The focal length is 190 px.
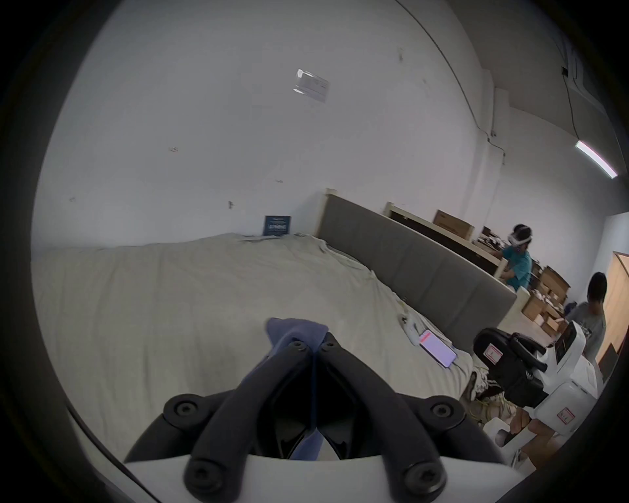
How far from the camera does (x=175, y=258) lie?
65.8cm

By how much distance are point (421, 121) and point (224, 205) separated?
2004 mm

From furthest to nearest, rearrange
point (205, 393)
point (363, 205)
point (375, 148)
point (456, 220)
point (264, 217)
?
point (456, 220) → point (363, 205) → point (375, 148) → point (264, 217) → point (205, 393)

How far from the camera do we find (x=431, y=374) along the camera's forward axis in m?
0.435

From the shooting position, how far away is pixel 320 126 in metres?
0.983

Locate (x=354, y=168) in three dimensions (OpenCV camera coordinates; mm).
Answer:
(295, -634, 1289)

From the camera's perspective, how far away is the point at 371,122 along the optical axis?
1.152 metres

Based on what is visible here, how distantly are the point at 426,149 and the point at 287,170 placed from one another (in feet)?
5.654

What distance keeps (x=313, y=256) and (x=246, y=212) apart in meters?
0.470

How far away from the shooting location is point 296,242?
3.578ft

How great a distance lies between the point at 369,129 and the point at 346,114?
25.5cm

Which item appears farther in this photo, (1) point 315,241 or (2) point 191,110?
(1) point 315,241

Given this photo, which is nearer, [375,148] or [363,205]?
[375,148]

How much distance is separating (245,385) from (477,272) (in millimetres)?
744

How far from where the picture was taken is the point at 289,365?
73 mm

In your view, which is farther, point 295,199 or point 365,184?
point 365,184

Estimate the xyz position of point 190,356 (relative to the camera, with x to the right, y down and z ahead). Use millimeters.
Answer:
(-304, 254, 340)

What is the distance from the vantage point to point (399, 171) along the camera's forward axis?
5.207 ft

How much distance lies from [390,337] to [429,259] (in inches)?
13.26

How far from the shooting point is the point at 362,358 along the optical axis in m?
0.474

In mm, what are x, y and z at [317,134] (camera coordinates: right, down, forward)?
(13, -734, 1005)

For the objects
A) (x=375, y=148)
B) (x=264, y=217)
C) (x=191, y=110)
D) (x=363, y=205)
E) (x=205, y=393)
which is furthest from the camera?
(x=363, y=205)

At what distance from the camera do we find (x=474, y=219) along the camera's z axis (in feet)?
11.043
